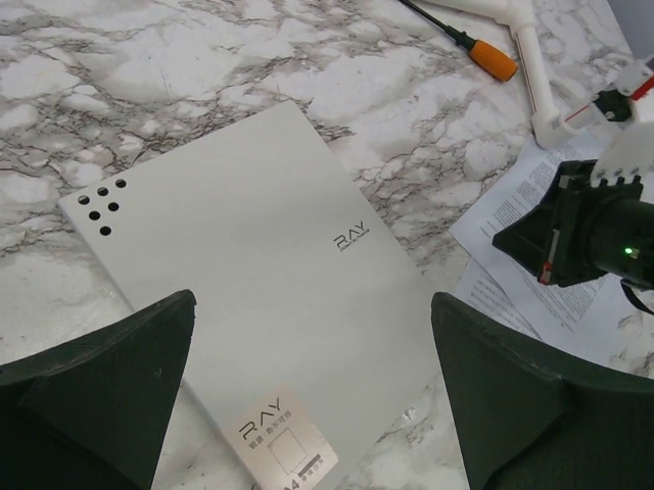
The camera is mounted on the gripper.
Input: Tell me the distance from the camera to pixel (612,40). [inches] Number only.
Output: 25.6
Input: Estimate how far from the lens pixel (17,167) is. [inches] Number only.
Output: 12.4
Input: How do pixel (361,439) and pixel (609,229) compare, which is closer to the camera?
Output: pixel (609,229)
Input: Seen from the camera, which is farther off, pixel (111,126) or pixel (24,298)?
Output: pixel (111,126)
Input: Quick one: depth of pixel (601,211) in inches? Number only.
Output: 11.6
